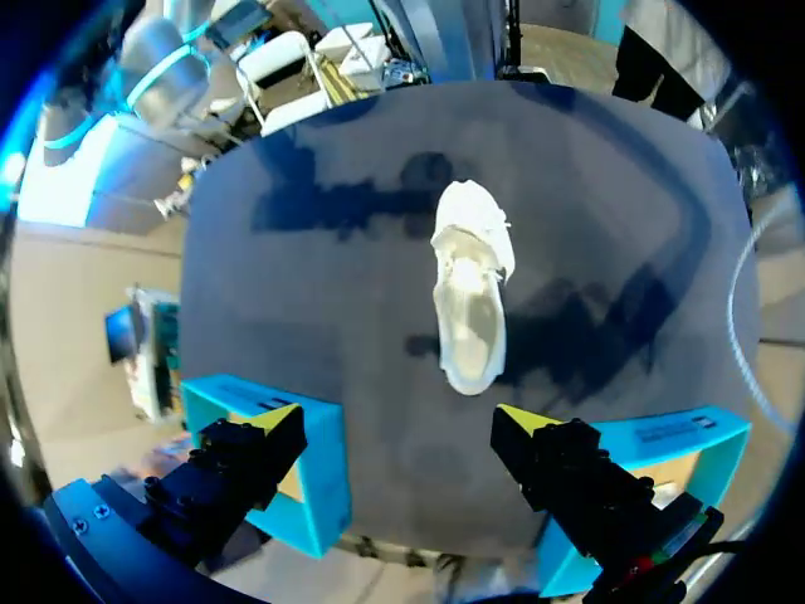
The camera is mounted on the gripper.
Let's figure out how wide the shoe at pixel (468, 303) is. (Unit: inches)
3.0
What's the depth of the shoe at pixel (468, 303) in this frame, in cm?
28.4
